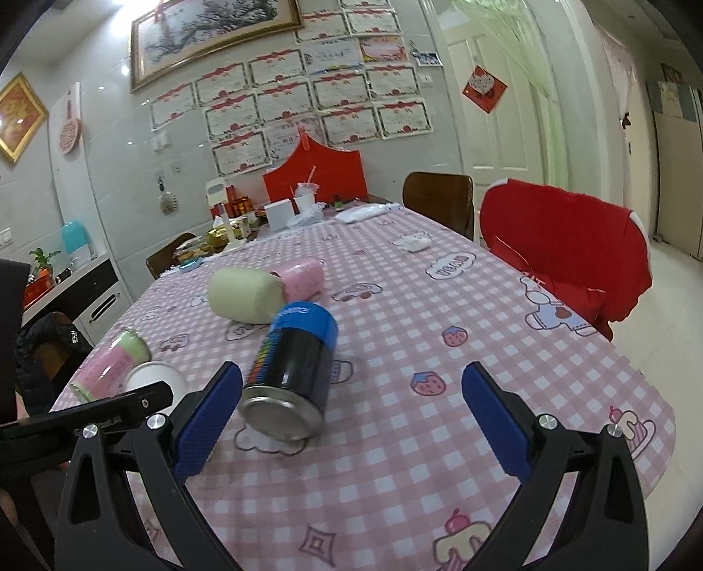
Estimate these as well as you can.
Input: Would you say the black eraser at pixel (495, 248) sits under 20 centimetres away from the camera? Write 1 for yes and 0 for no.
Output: No black eraser in this image
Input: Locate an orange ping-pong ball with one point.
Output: Not visible
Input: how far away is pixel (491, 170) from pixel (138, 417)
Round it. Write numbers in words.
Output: Two hundred forty-two centimetres
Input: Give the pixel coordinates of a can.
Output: (289, 375)
